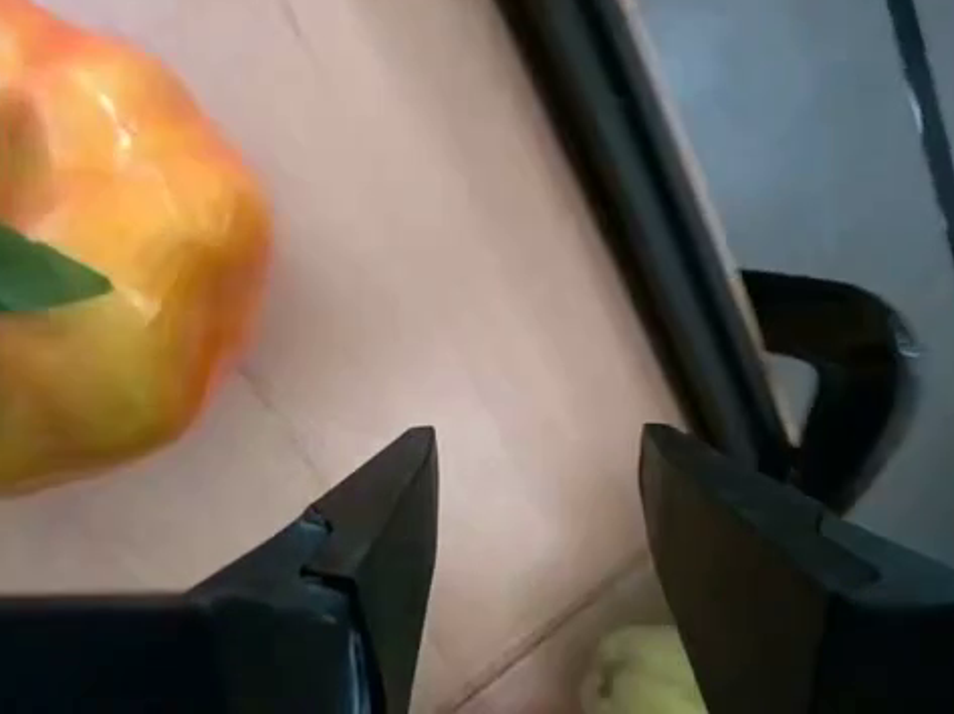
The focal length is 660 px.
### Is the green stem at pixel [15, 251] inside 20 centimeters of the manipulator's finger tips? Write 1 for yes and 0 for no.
1

